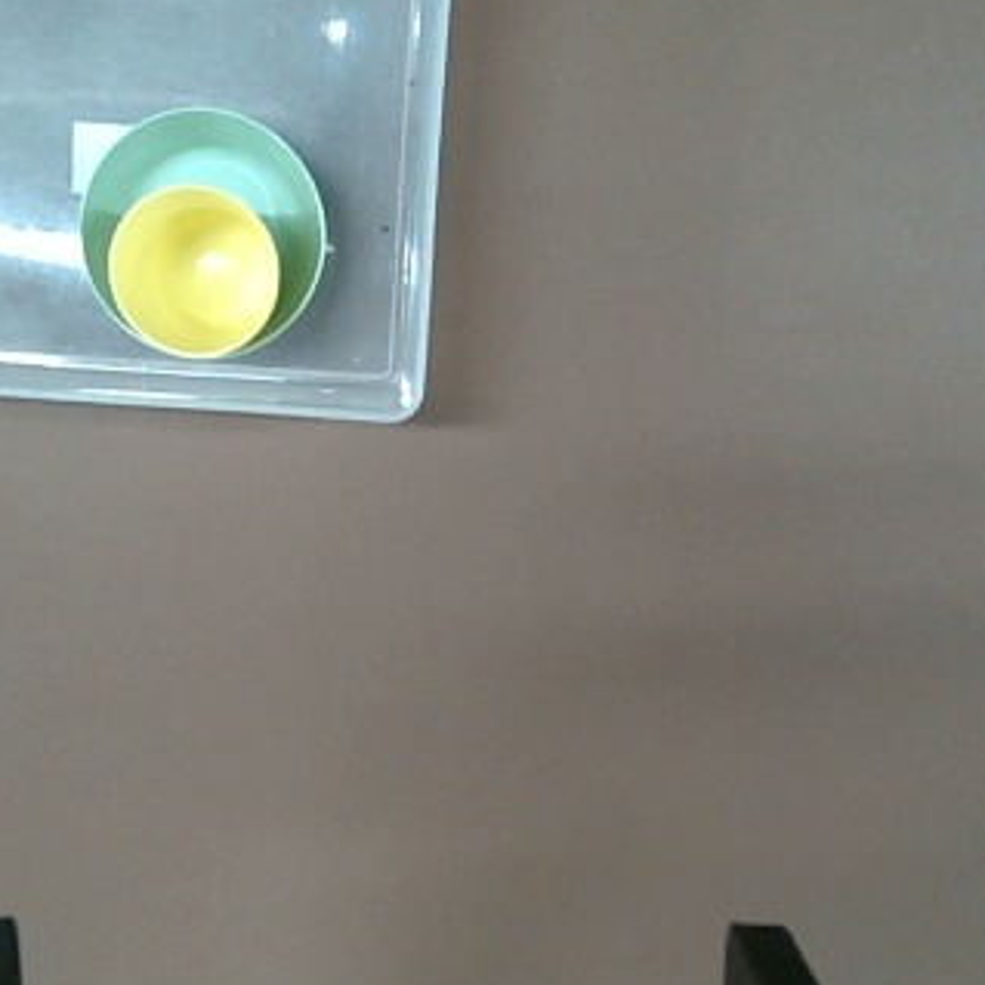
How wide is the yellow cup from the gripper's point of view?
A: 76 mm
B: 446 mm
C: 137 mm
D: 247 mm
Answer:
A
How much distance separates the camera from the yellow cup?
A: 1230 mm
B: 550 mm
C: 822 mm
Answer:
B
